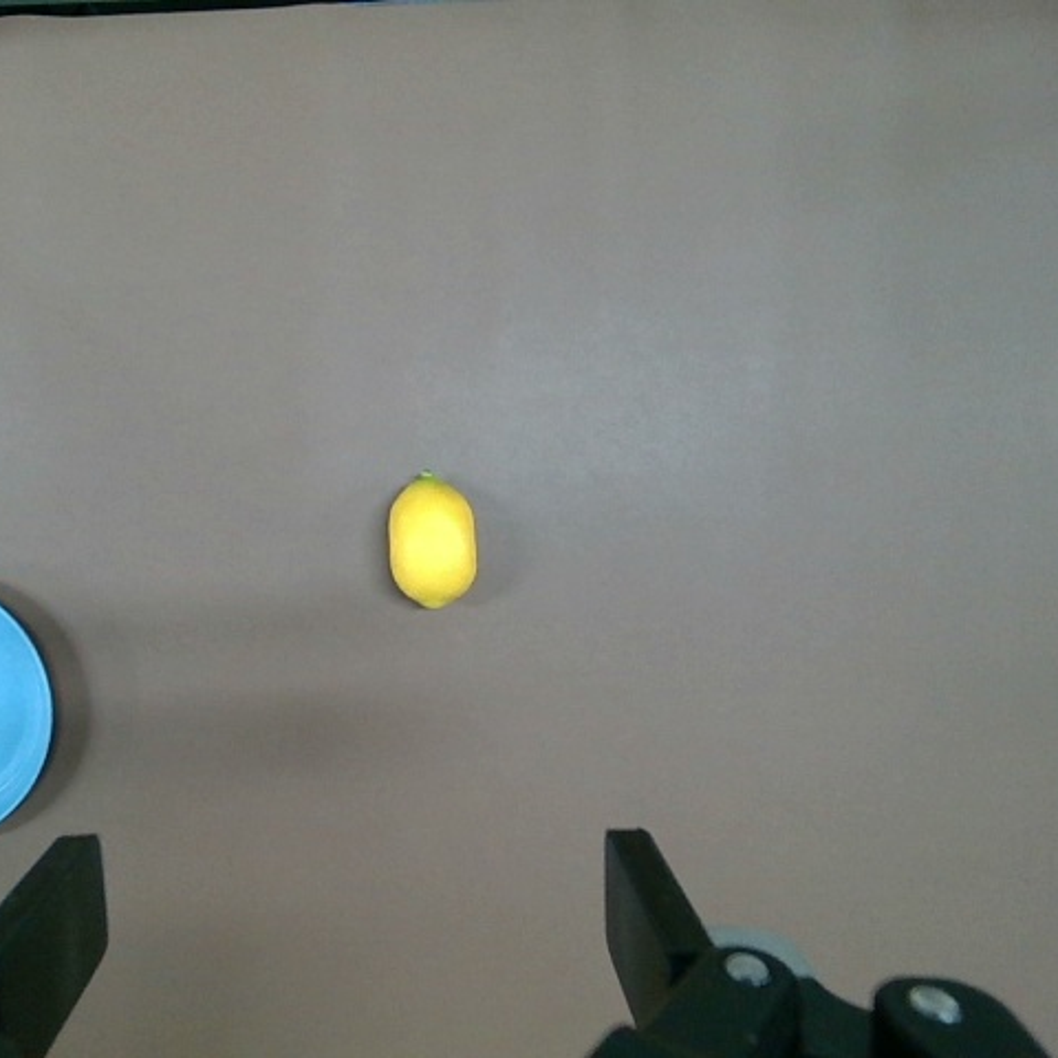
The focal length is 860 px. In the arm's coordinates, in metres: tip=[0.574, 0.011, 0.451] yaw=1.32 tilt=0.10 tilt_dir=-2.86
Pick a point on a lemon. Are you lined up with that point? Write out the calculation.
Lemon: at (430, 516)
Going straight down, the gripper lands at: (423, 603)
Offset right in the picture: about 0.006 m
Offset up in the picture: about 0.058 m
Picture right, in the arm's axes = (cos(yaw), sin(yaw)) = (cos(1.32), sin(1.32)) = (0.248, 0.969)
Picture up, in the arm's axes = (-sin(yaw), cos(yaw)) = (-0.969, 0.248)
Move = offset right * picture right + offset up * picture up = 0.006 * (0.248, 0.969) + 0.058 * (-0.969, 0.248) = (-0.055, 0.020) m
New position = tip + move = (0.574, 0.011) + (-0.055, 0.020) = (0.519, 0.031) m
Distance to move = sqrt((-0.055)^2 + 0.020^2) = 0.059 m
Lined up (within 0.02 m)? 0.059 >= 0.02, so no
